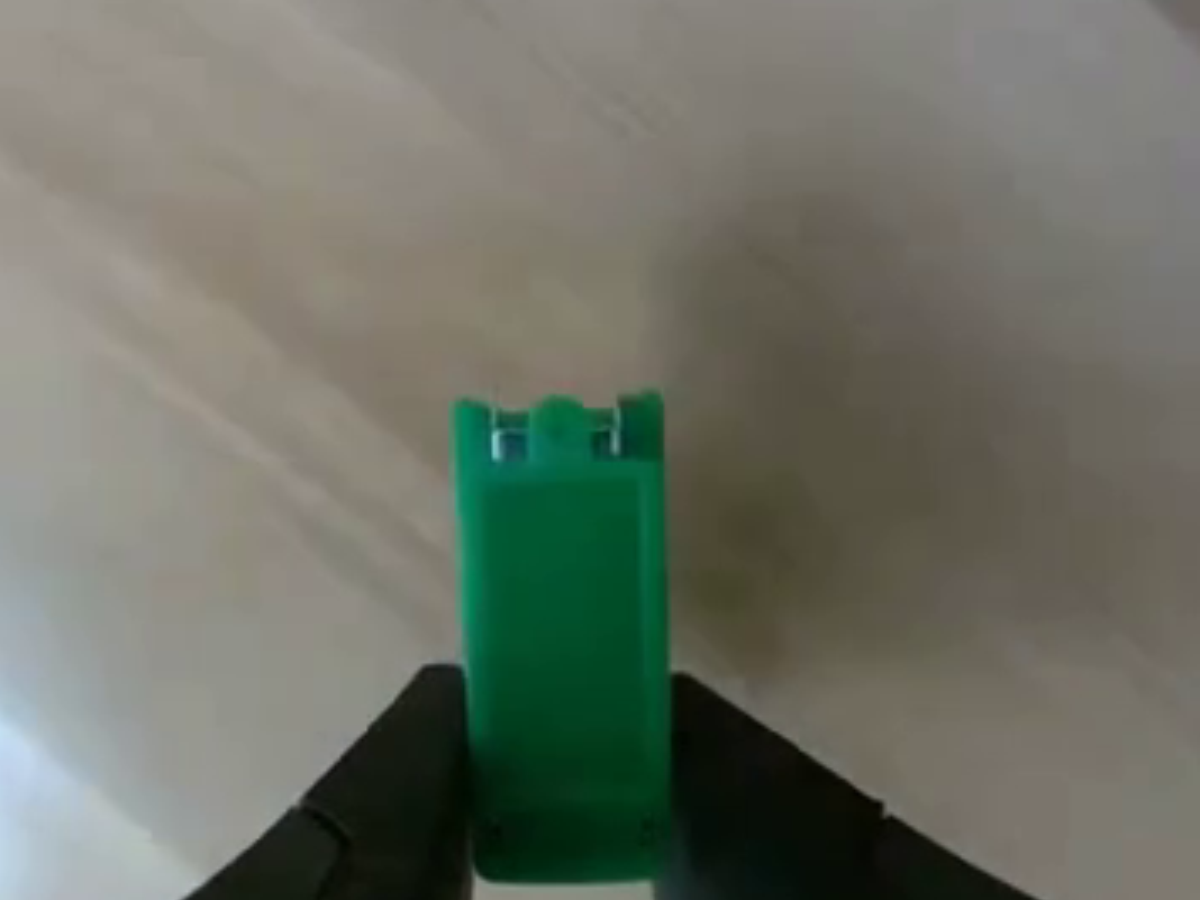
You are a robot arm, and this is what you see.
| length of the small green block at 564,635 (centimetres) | 4 |
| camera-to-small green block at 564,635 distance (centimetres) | 8 |
